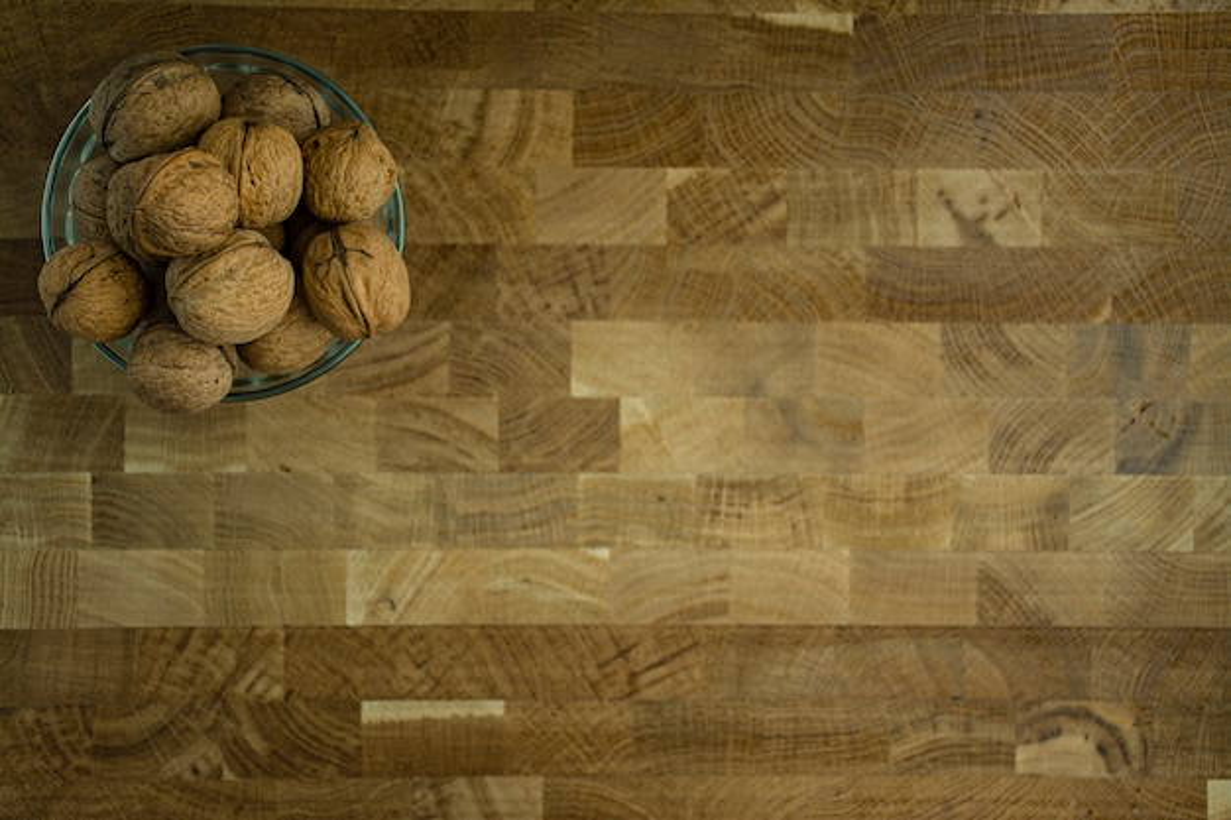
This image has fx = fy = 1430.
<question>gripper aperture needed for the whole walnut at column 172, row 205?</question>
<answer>0.037 m.</answer>
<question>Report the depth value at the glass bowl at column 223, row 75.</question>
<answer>0.469 m.</answer>
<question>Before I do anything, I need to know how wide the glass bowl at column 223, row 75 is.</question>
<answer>0.115 m.</answer>
